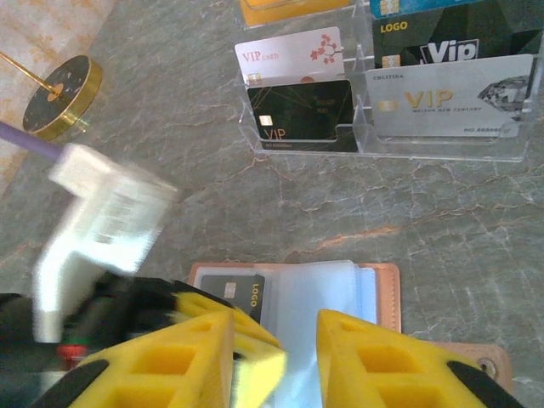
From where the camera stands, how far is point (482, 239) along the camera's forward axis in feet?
0.619

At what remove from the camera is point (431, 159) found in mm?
222

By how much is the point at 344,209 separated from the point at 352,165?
0.036 meters

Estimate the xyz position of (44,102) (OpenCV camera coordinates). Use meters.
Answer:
(-0.367, -0.157, 0.524)

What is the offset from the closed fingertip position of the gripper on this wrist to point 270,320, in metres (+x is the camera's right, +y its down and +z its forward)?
(-0.003, 0.042, 0.123)

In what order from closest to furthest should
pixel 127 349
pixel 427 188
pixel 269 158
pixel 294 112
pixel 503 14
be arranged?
pixel 127 349 → pixel 503 14 → pixel 427 188 → pixel 294 112 → pixel 269 158

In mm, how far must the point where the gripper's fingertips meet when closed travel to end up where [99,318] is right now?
85

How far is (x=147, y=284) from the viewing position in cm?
17.2

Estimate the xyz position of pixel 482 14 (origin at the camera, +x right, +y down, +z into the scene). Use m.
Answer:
(0.109, -0.098, 0.173)

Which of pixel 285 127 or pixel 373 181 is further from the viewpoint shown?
pixel 285 127

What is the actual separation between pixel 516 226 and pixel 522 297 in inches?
1.54

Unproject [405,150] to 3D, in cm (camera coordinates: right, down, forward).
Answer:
(9.1, -3.5, 23.2)

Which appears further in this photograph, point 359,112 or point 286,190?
point 286,190

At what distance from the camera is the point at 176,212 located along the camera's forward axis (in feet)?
1.018

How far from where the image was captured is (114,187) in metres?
0.123

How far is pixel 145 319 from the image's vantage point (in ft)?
0.482

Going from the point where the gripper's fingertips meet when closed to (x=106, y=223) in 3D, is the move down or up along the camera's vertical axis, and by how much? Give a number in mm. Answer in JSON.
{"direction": "up", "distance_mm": 27}

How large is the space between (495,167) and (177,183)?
264 mm

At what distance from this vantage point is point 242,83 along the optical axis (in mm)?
347

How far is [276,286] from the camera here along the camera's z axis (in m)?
0.226

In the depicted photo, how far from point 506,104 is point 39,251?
0.471 meters

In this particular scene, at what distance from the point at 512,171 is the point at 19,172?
0.616 m

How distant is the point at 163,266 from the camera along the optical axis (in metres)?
0.290

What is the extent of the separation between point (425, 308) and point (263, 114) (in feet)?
0.594

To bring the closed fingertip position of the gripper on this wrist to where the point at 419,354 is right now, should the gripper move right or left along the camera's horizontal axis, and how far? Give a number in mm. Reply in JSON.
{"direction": "right", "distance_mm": 29}

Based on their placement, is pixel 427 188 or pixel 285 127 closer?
pixel 427 188

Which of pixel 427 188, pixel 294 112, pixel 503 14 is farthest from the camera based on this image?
pixel 294 112
